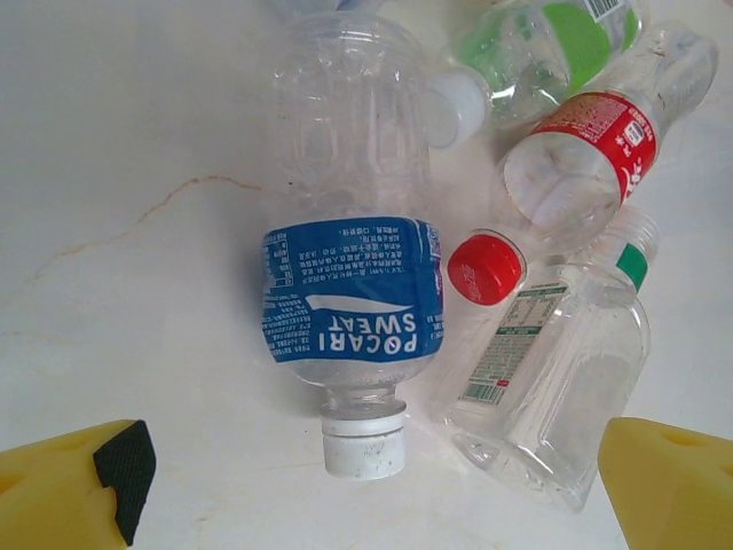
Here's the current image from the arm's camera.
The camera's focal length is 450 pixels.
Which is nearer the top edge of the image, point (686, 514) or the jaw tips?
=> the jaw tips
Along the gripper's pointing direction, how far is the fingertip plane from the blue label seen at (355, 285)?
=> 0.057 m
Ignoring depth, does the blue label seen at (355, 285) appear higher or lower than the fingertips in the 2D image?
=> higher
